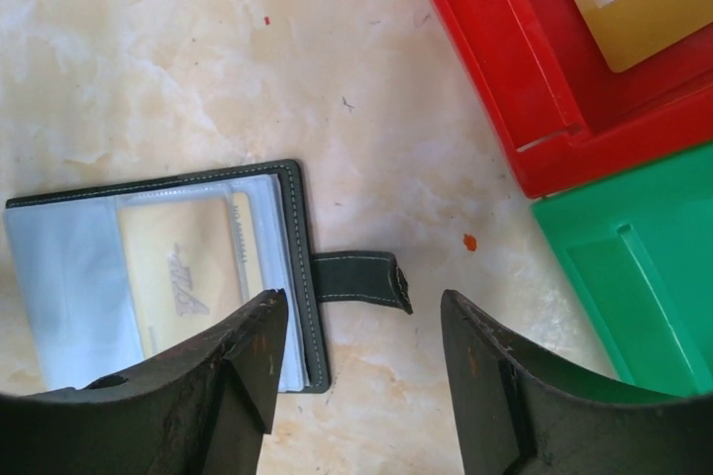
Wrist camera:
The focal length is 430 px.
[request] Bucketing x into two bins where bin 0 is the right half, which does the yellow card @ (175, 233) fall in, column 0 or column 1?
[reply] Column 1
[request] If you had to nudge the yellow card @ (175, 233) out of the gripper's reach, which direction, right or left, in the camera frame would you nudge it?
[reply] Left
